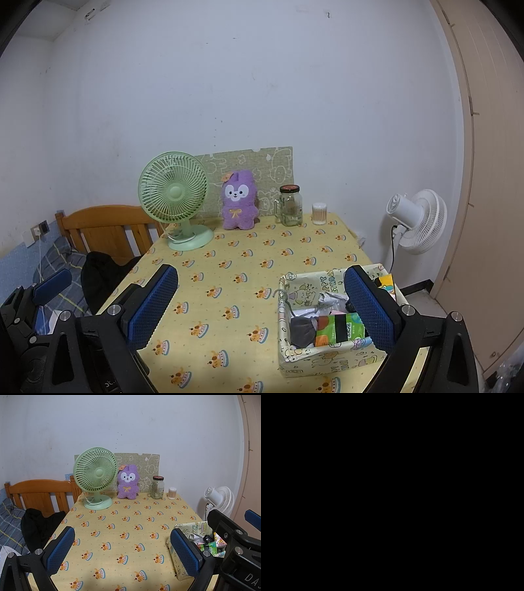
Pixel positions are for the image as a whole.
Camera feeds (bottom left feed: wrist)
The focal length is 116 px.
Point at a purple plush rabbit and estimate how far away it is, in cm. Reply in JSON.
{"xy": [127, 485], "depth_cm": 71.6}
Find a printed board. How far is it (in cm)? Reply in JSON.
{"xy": [139, 464], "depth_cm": 77.5}
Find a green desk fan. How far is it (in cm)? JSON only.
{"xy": [95, 479], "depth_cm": 51.5}
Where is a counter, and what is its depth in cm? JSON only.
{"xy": [130, 528], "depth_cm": 47.5}
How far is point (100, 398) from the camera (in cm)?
58.6
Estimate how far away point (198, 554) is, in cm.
6.3
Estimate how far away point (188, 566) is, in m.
0.066
